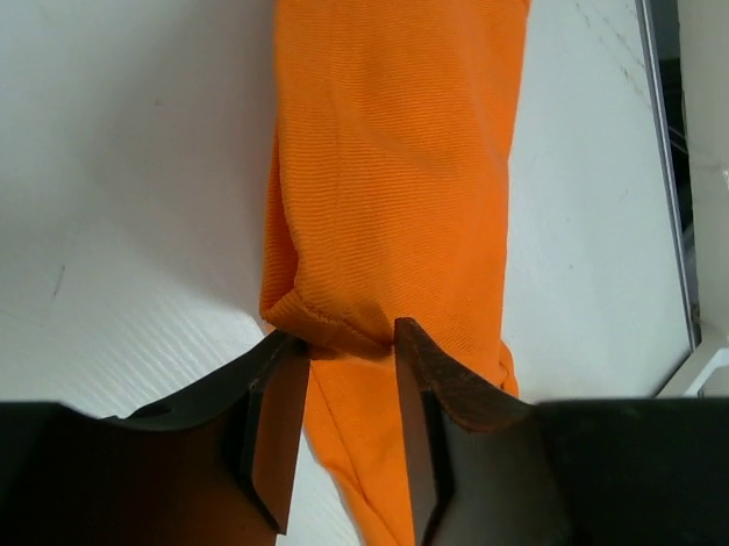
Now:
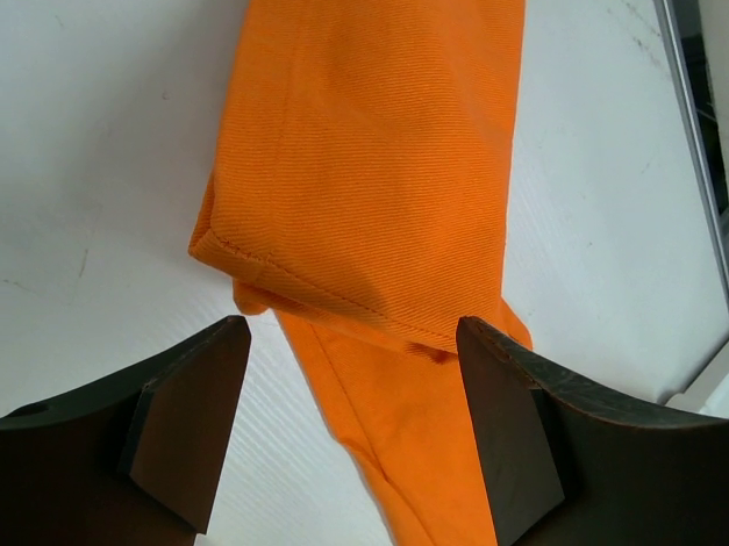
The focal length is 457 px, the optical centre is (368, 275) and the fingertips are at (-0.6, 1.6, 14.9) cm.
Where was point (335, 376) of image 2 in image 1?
[322, 399]
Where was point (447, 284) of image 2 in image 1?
[462, 318]
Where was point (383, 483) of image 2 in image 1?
[364, 508]
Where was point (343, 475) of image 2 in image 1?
[324, 499]
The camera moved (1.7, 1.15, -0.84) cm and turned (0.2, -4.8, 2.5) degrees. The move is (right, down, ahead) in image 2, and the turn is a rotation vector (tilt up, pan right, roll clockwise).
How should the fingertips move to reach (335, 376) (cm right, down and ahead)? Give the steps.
Match in image 1: (322, 399)
Lens distortion: small
Corrected for the turn = (322, 399) rotated by (-0.2, 4.8, -2.5) degrees = (366, 401)
Disparity in x = 366 - 335 = 31 px
Pixels from centre = 366 - 368 = -2 px
Depth = (focal length * move right - pixels from centre * move ahead) / disparity = (457 * 1.7 - (-2) * (-0.84)) / 31 = (776.9 - 1.68) / 31 = 775.22 / 31 = 25.0 cm
Right of the camera = (x - centre x) * depth / focal length = (335 - 368) * 25.0 / 457 = -1.8 cm
Down from the camera = (y - centre y) * depth / focal length = (376 - 275) * 25.0 / 457 = 5.5 cm
Offset = (right, down, depth) - fingertips = (-1.8, 5.5, 25.0) - (-0.6, 1.6, 14.9) = (-1.2, 3.9, 10.1) cm
Would the fingertips close on that exact spot? no
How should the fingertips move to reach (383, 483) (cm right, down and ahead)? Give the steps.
Match in image 1: (364, 508)
Lens distortion: small
Corrected for the turn = (364, 508) rotated by (-0.2, 4.8, -2.5) degrees = (413, 510)
Disparity in x = 413 - 383 = 30 px
Pixels from centre = 413 - 368 = 45 px
Depth = (focal length * move right - pixels from centre * move ahead) / disparity = (457 * 1.7 - 45 * (-0.84)) / 30 = (776.9 - (-37.8)) / 30 = 814.7 / 30 = 27.2 cm
Right of the camera = (x - centre x) * depth / focal length = (383 - 368) * 27.2 / 457 = 0.9 cm
Down from the camera = (y - centre y) * depth / focal length = (483 - 275) * 27.2 / 457 = 12.4 cm
Offset = (right, down, depth) - fingertips = (0.9, 12.4, 27.2) - (-0.6, 1.6, 14.9) = (1.5, 10.8, 12.3) cm
Would the fingertips close on that exact spot? no
